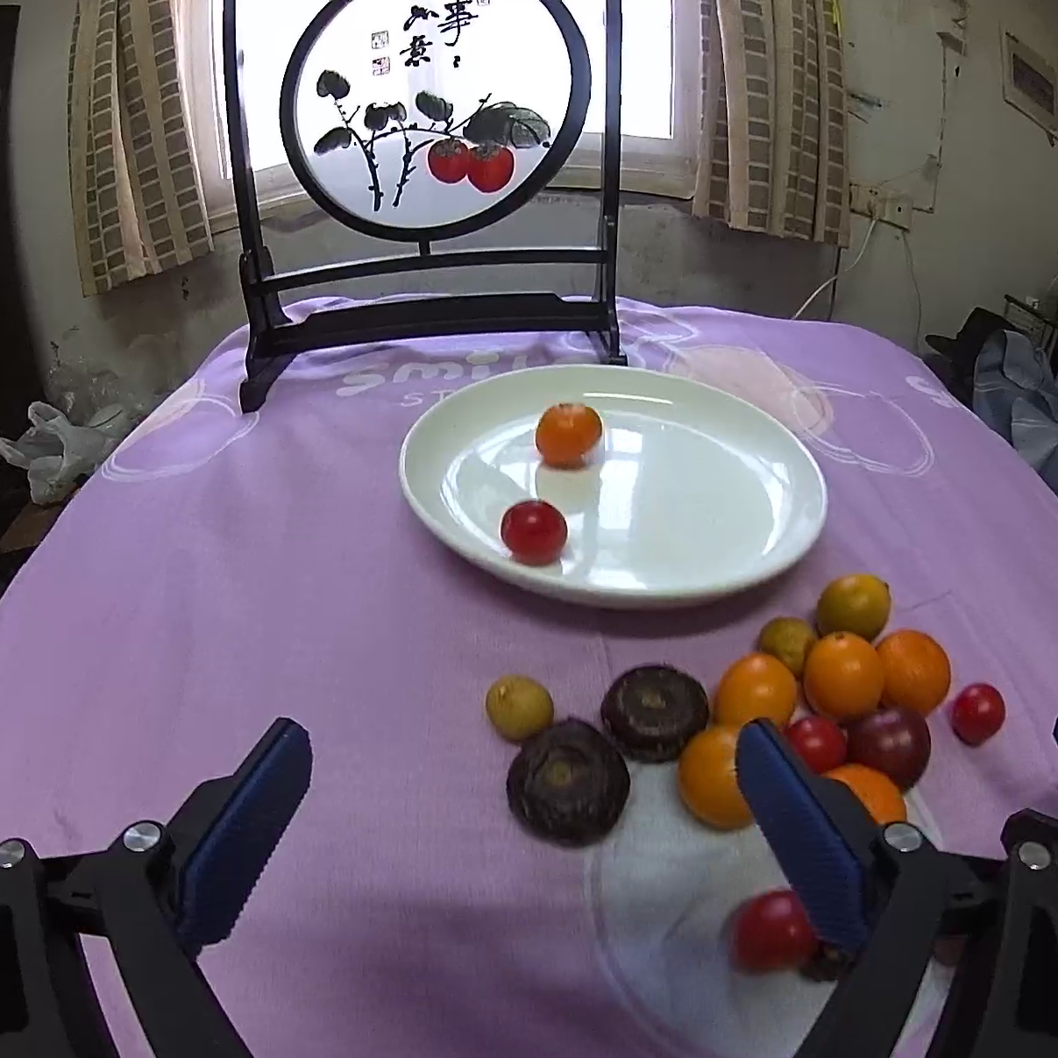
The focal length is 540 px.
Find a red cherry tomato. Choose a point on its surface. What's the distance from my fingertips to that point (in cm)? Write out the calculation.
Where the fingertips would meet: pixel (520, 717), depth ≈ 13.1 cm
Red cherry tomato: pixel (531, 528), depth ≈ 25.7 cm
Ahead = object depth - fingertip depth = 25.7 - 13.1 = 12.6 cm
Right of the fingertips ≈ 0.5 cm
Down from the fingertips ≈ -5.8 cm
Distance = √(ahead² + right² + down²) = √(12.6² + 0.5² + (-5.8)²) = 13.9 cm
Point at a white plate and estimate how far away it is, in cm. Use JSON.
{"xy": [697, 496], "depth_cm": 31.8}
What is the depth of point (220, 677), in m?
0.227
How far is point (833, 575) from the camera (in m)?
0.275
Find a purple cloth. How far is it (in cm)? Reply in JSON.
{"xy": [415, 975], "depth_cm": 14.1}
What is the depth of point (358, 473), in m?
0.343
